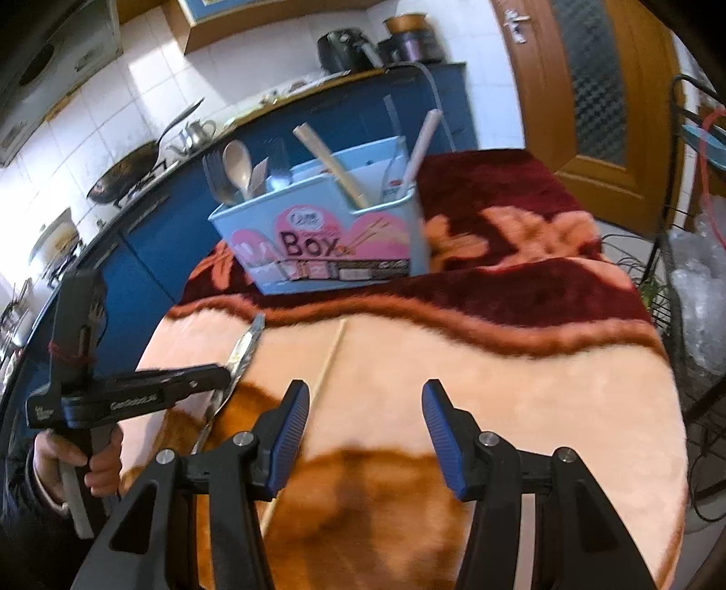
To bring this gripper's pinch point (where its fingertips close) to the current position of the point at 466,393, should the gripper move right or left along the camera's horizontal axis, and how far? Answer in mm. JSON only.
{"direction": "right", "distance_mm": 60}

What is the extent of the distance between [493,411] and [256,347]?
0.201 meters

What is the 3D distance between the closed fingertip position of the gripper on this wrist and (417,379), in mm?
53

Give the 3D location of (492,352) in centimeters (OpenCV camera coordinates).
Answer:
(8.2, 2.4, 16.4)

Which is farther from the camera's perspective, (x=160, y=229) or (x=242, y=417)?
(x=160, y=229)

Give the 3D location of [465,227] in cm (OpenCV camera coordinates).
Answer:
(10.3, -8.8, 25.9)

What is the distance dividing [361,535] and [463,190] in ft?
1.187

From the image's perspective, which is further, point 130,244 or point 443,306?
point 130,244

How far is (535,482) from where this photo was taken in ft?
0.198

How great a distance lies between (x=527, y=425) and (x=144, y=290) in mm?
893

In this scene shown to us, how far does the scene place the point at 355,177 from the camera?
23.3cm

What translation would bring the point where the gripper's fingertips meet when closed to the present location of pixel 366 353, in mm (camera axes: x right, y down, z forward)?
(1, -9, 68)

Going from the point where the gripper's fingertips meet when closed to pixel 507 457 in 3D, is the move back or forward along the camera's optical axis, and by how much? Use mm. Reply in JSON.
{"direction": "back", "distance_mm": 63}

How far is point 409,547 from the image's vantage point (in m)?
0.104

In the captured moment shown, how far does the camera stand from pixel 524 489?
0.203 feet

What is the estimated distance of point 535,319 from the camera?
0.546ft

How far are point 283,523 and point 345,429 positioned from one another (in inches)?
2.97

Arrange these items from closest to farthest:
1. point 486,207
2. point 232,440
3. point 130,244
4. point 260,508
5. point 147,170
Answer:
point 232,440 < point 260,508 < point 486,207 < point 130,244 < point 147,170

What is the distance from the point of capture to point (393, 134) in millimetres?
935

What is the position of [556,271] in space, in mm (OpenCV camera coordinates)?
(153, -35, 182)

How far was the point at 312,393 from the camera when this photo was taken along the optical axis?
0.190 meters

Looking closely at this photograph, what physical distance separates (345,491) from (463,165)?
43.3 centimetres

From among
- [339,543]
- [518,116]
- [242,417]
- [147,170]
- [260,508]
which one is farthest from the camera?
[518,116]

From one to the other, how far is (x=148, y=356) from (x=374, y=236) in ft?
1.170

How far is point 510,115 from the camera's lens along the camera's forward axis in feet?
3.261

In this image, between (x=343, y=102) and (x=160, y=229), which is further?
(x=343, y=102)

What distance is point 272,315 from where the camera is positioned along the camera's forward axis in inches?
10.37
